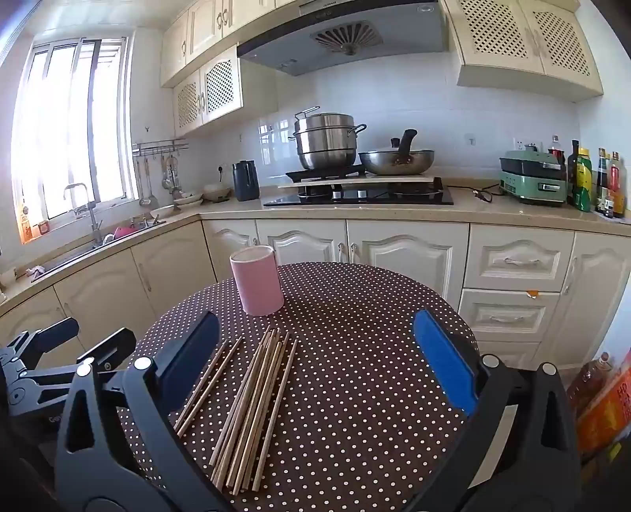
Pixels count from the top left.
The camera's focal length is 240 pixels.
range to pixel (258, 321) (centimetres): 41
straight-line distance pixel (363, 345) to pixel (202, 331) (centimetres): 28
farther target (pixel (202, 331), pixel (163, 95)): pixel (163, 95)
pixel (363, 345) depth (from camera) (centimetres): 32
